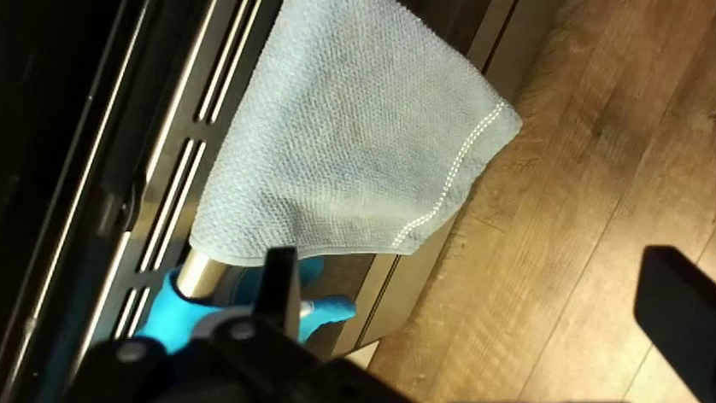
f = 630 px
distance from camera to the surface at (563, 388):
117.8 centimeters.
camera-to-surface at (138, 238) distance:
44.1 centimeters.
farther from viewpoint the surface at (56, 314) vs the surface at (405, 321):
The surface at (405, 321).
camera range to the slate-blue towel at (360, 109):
44.7 centimeters.
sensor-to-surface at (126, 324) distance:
47.2 centimeters.
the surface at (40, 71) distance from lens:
40.4 centimeters.
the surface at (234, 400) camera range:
11.1 centimeters.
